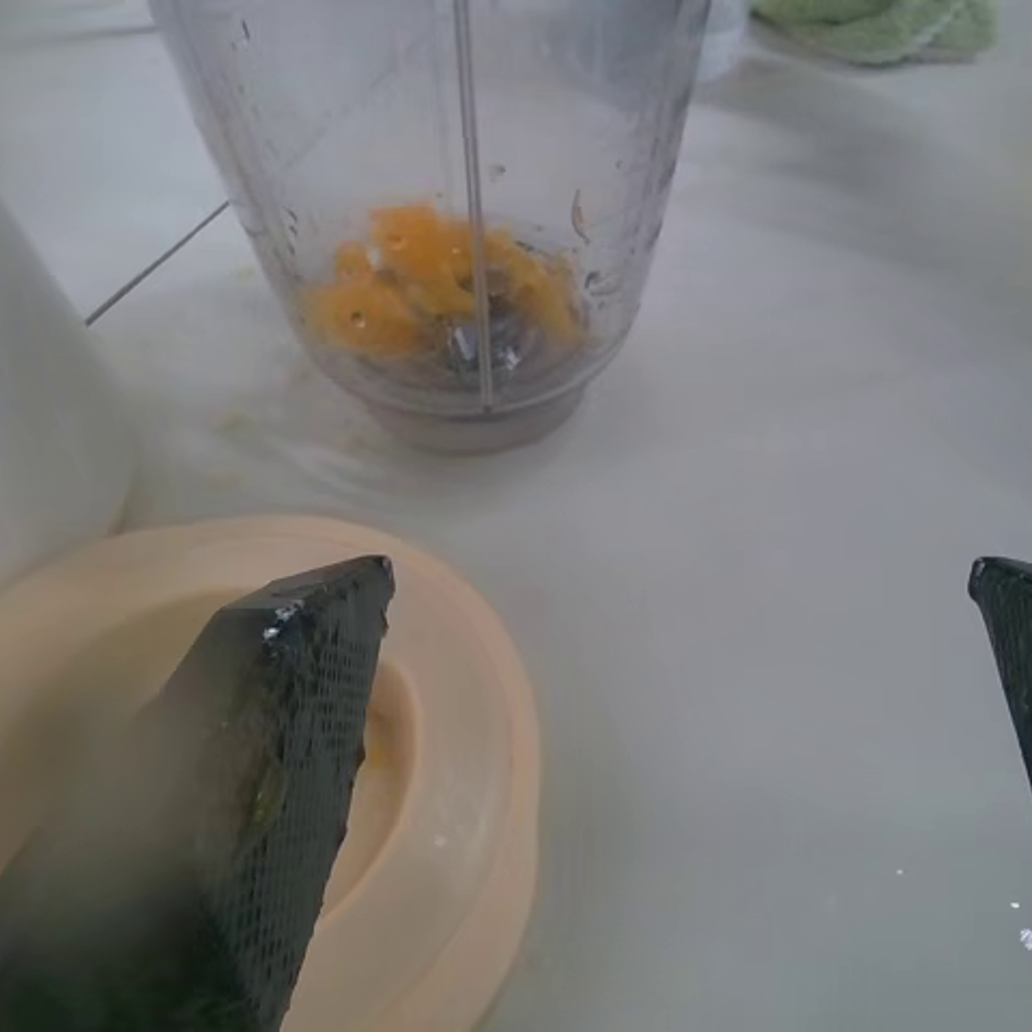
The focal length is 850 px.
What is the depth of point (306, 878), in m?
0.07
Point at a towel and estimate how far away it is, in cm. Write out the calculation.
Position in the image: (852, 31)
Opposite edges: (785, 33), (994, 33)
Size in the image = 994 - 785 = 209 px
Real size ~ 11.2 cm
Distance from the camera = focal length * real size / size in the image = 850 * 11.2 / 209 = 45.6 cm
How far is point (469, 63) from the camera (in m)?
0.15
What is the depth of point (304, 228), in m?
0.18
